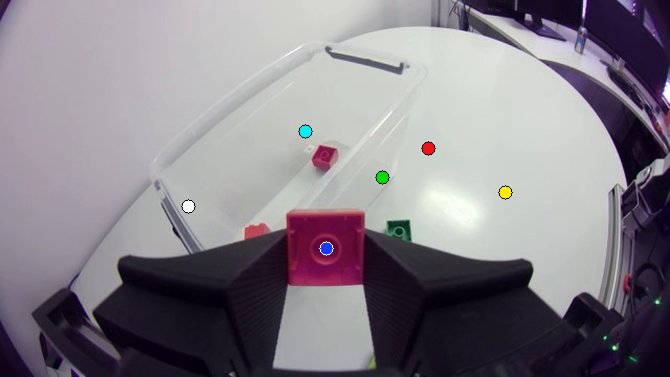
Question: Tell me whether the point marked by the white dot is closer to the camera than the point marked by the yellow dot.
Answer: yes

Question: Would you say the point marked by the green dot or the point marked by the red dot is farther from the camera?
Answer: the point marked by the red dot

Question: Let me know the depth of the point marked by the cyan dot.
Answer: about 38.9 centimetres

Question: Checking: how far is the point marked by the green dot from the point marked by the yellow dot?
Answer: about 21.1 centimetres

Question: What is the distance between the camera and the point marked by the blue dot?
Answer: about 9.7 centimetres

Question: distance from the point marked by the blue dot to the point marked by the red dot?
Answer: about 34.1 centimetres

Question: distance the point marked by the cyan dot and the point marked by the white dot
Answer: about 22.3 centimetres

